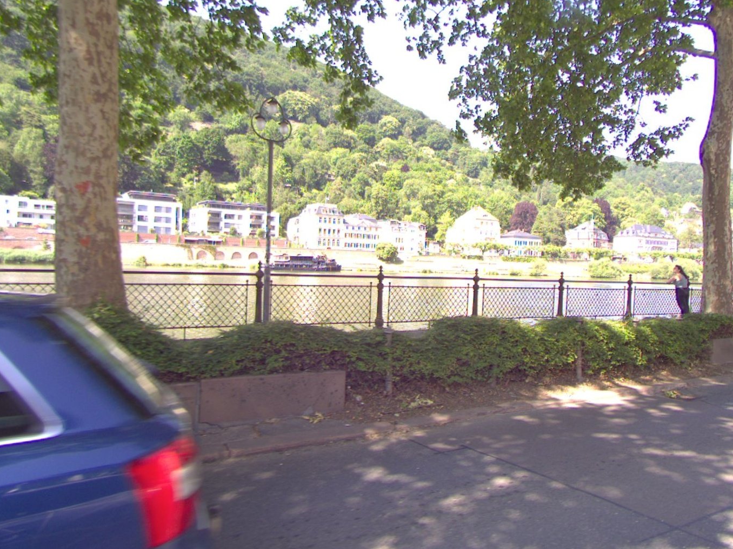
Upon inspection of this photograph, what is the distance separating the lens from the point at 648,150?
14.3 m

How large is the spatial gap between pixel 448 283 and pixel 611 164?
7061mm

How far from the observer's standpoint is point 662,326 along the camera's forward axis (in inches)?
336

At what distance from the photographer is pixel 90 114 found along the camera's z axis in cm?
498

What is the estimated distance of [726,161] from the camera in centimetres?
1092

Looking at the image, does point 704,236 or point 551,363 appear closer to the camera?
point 551,363

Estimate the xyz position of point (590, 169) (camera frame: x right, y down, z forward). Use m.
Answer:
(6.93, -3.12, 16.44)

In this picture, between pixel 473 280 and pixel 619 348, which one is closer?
pixel 619 348

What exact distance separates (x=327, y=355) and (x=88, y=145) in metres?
3.05

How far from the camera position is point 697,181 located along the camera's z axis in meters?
11.2

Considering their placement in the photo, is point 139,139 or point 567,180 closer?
point 139,139

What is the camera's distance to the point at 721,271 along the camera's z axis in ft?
36.0

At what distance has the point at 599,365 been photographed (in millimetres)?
7684

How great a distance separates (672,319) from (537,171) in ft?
32.8

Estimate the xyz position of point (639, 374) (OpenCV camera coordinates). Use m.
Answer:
(4.11, 1.45, 8.03)

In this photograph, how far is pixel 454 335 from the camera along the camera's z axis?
640 cm

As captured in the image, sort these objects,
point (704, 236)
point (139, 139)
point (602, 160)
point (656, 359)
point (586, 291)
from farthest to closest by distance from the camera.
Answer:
point (602, 160)
point (586, 291)
point (704, 236)
point (139, 139)
point (656, 359)

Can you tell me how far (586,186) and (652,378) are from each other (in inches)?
390

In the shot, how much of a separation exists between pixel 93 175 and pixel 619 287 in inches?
531

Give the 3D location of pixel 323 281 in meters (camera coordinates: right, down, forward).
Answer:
(-0.80, 0.13, 10.00)

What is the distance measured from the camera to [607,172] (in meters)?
15.4

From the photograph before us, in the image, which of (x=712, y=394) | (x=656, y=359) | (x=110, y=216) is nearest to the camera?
(x=110, y=216)

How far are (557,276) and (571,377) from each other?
20.3 ft
